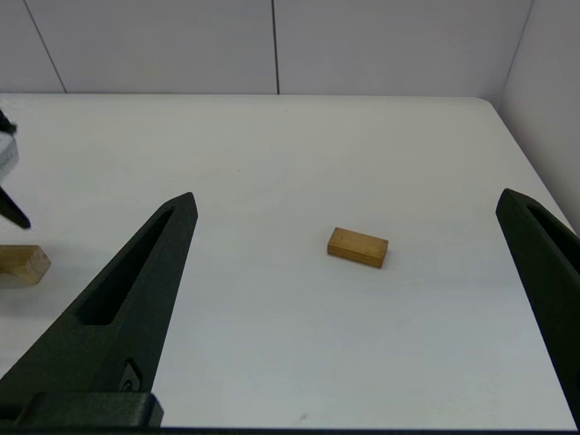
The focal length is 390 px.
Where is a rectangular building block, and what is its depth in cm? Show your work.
Location: (355, 246)
Opposite edges: (330, 239), (385, 254)
Size in pixels = √((385 - 330)² + (254 - 239)²) = 57 px
Real size ≈ 5.5 cm
Distance = focal length × real size / size in pixels = 390 × 5.5 / 57 = 37.6 cm
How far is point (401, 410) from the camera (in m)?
0.27
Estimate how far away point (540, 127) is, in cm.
52.8
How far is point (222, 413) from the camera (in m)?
0.27
